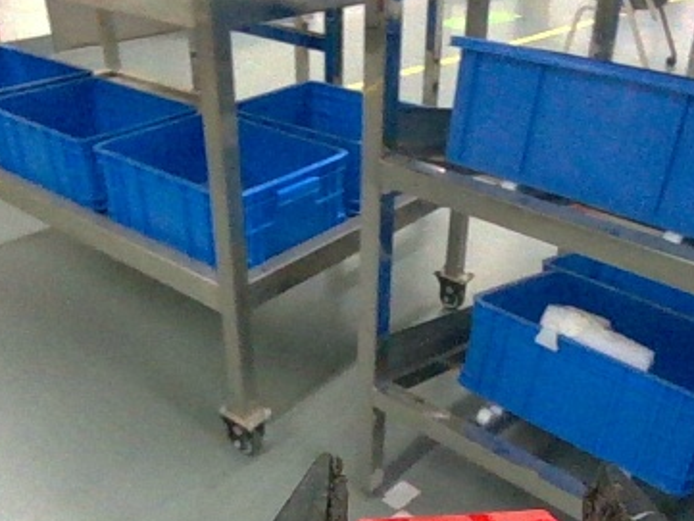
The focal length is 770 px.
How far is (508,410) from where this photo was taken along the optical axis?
1.299 m

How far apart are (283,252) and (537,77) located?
2.188ft

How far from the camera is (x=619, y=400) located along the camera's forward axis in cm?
113.8

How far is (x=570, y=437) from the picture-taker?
1.207m

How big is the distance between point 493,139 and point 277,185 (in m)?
0.500

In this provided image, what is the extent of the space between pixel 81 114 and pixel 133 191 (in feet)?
2.202

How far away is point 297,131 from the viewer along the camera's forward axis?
174.8 cm

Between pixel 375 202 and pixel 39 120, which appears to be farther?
pixel 39 120

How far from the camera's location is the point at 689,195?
0.912m

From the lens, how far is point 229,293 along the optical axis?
4.602 ft

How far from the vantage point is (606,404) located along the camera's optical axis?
1155 millimetres

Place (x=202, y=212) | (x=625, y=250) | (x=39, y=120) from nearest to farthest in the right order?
(x=625, y=250) < (x=202, y=212) < (x=39, y=120)

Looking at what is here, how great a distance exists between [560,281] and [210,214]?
0.691 metres

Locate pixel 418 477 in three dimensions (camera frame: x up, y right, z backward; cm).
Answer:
(-44.0, 14.3, -152.7)

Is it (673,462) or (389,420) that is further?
(389,420)

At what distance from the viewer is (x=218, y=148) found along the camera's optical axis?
127.6cm

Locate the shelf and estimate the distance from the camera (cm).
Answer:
(664, 243), 91.6 cm

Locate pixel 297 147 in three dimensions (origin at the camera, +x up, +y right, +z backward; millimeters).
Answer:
(244, -108, -1709)
